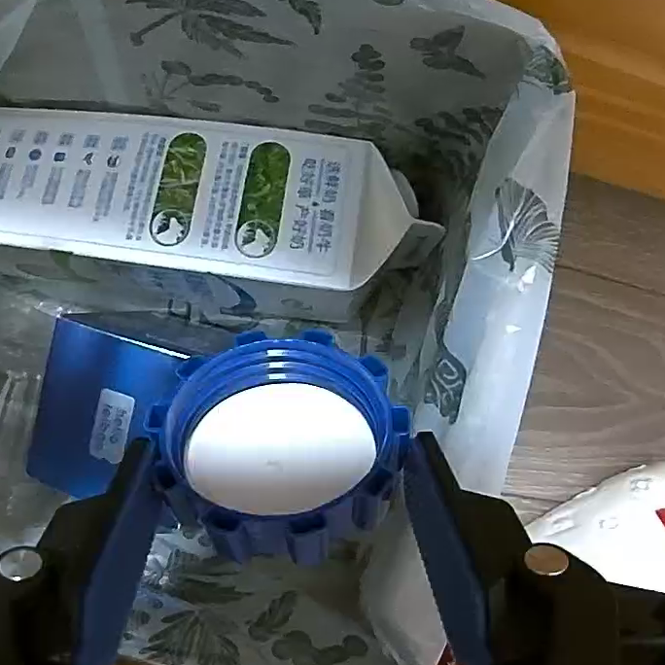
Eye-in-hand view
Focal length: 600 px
How wide should I open the fingers to get around the blue ridged cap in centimeters? Digits only. -> 4.9
Depth check: which is nearer the camera, the blue box or the blue ridged cap? -> blue ridged cap
Let me check the distance from the white carton seen at (291,215) to the blue box seen at (113,364). I need it in centimeters. Digits only. -> 10.0
